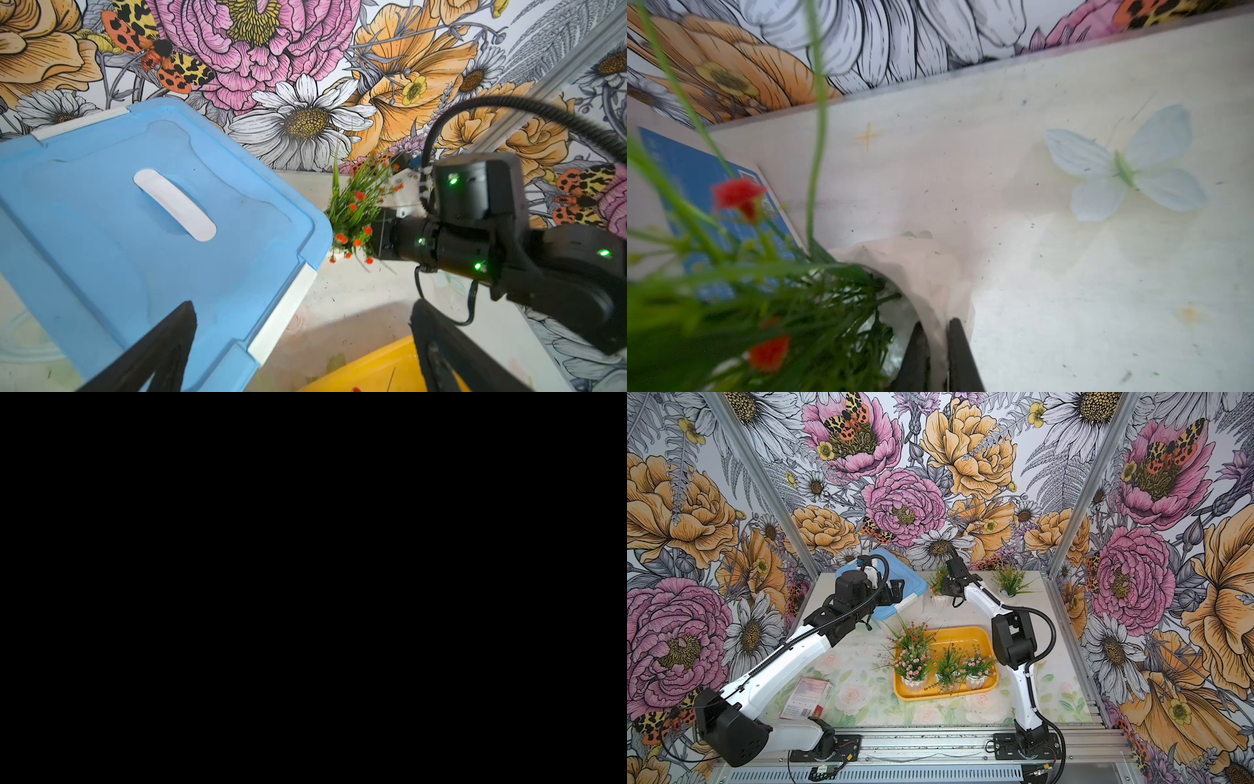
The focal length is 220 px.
Operator: I'd like the distance from the camera to the blue-lidded box at <136, 210>. (in centimeters) Round it.
Robot: 23 cm
Operator: closer one? the spot at pixel <106, 282> / the spot at pixel <360, 244>
Robot: the spot at pixel <106, 282>
Operator: I'd like the distance from the camera to the spot at pixel <492, 332>. (in centimeters) Round it.
Robot: 49 cm
Operator: Need depth of the spot at pixel <180, 107> from the camera. (in centimeters) Round it.
Robot: 33 cm
Operator: how far is it the spot at pixel <360, 244> to the blue-lidded box at <136, 210>
(in centimeters) Round it.
Robot: 27 cm
Operator: Which object has the greater depth, the spot at pixel <311, 370> or the spot at pixel <346, 307>?
Robot: the spot at pixel <346, 307>
Operator: depth from camera for the spot at pixel <162, 18>
(in centimeters) Round it.
Robot: 33 cm
